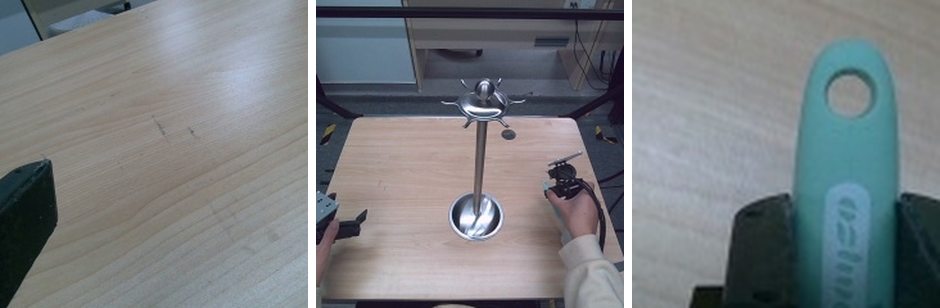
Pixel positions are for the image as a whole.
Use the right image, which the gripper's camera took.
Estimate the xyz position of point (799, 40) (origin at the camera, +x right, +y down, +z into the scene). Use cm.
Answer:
(0.3, -2.7, 16.2)

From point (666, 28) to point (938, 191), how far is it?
7.6 centimetres

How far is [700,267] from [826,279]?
5.7 cm

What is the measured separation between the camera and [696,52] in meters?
0.162

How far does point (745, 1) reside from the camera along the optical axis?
0.541ft

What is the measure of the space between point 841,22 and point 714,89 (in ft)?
0.115

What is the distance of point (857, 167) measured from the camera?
0.097 meters

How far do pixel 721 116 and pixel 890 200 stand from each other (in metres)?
0.067

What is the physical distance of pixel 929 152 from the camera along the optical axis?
6.14 inches

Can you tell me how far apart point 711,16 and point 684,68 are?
15 millimetres

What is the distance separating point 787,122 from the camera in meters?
0.158

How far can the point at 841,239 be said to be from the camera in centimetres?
9.8

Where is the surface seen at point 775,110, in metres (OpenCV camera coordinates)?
(-0.003, -0.010, 0.158)

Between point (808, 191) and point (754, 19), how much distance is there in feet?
0.247

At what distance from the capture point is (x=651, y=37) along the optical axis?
16.3 centimetres

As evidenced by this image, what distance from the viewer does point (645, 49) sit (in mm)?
162

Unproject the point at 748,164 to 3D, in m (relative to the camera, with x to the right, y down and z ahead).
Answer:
(-0.009, 0.003, 0.155)

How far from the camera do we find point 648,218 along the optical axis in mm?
152
